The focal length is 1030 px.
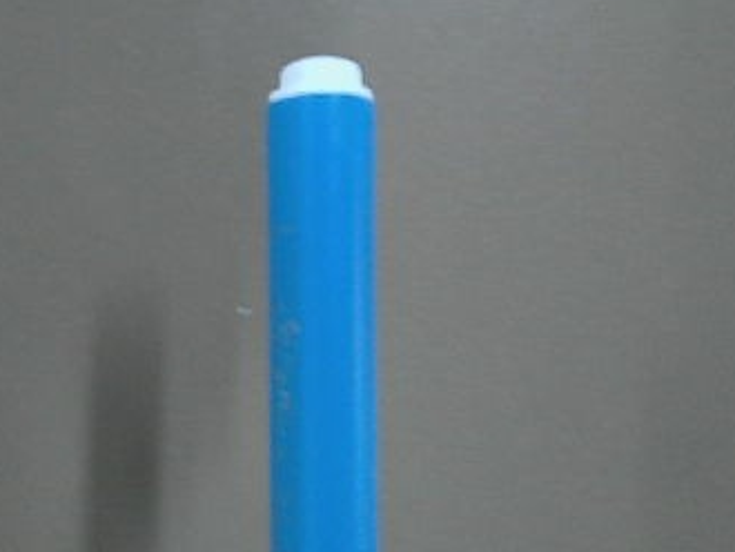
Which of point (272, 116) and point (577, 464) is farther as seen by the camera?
point (577, 464)

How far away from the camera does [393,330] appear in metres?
0.232

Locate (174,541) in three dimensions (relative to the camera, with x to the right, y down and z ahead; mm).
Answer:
(-42, 58, 222)

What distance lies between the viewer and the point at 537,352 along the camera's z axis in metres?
0.238

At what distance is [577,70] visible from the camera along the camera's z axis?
0.241 meters

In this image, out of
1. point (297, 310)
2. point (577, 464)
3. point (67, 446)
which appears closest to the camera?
point (297, 310)

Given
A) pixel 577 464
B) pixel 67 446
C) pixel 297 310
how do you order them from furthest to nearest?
1. pixel 577 464
2. pixel 67 446
3. pixel 297 310

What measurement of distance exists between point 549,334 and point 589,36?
0.068 m

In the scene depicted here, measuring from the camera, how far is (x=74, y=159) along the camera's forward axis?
0.220 metres

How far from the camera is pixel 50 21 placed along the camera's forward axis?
219 mm

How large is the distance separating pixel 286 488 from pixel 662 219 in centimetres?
13.9

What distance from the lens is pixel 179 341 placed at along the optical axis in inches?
8.77

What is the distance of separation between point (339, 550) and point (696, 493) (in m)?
0.135

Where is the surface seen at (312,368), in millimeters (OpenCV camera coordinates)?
(-7, 12, 133)

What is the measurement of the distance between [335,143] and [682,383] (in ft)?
0.458

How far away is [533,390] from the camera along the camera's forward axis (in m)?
0.237

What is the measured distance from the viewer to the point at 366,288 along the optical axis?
136 millimetres

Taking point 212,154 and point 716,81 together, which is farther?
point 716,81

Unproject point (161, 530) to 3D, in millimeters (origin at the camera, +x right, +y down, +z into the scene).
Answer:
(-45, 56, 221)

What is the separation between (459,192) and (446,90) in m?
0.023

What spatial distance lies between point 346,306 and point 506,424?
0.366 feet

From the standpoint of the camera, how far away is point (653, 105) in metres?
0.244
